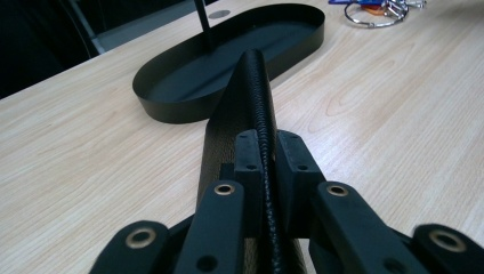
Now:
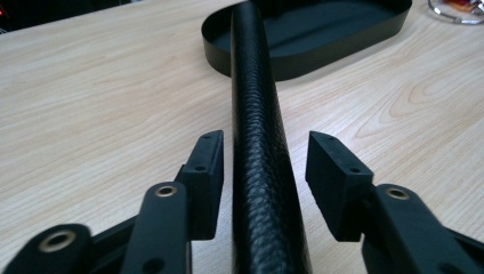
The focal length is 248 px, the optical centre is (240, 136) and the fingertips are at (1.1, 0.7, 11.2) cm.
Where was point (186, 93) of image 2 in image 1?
[124, 147]
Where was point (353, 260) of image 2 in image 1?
out of view
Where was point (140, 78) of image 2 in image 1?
[82, 140]
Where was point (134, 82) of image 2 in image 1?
[76, 146]
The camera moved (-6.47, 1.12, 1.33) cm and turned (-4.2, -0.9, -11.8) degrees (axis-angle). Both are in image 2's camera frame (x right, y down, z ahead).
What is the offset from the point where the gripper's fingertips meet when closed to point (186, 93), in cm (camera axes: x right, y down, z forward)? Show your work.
Match in image 1: (124, 147)
Lens distortion: small
Corrected for the turn = (124, 147) rotated by (4.2, 0.9, 11.8) degrees = (130, 105)
Shift in x = 130 − 186 = -56 px
Pixels from centre = 130 − 240 = -110 px
Depth = (focal length × move right − pixels from centre × move ahead) ÷ shift = (248 × (-6.47) − (-110) × 1.33) ÷ (-56) = (-1604.56 − (-146.3)) ÷ (-56) = -1458.26 ÷ (-56) = 26.0 cm
Right of the camera = (x − centre x) × depth ÷ focal length = (186 − 240) × 26.0 ÷ 248 = -5.7 cm
Down from the camera = (y − centre y) × depth ÷ focal length = (93 − 136) × 26.0 ÷ 248 = -4.5 cm
From the fingertips = (right, down, depth) − fingertips = (-5.7, -4.5, 26.0) − (1.1, 0.7, 11.2) = (-6.8, -5.2, 14.8) cm
Between the fingers? no
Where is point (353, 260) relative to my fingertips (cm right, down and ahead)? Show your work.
Match in image 1: out of view, so can't triangulate
Depth ≈ 14.2 cm
Right of the camera = (x − centre x) × depth ÷ focal length = (353 − 240) × 14.2 ÷ 248 = 6.5 cm
Down from the camera = (y − centre y) × depth ÷ focal length = (260 − 136) × 14.2 ÷ 248 = 7.1 cm
From the fingertips = (right, down, depth) − fingertips = (6.5, 7.1, 14.2) − (1.1, 0.7, 11.2) = (5.4, 6.4, 3.0) cm
Between the fingers? no
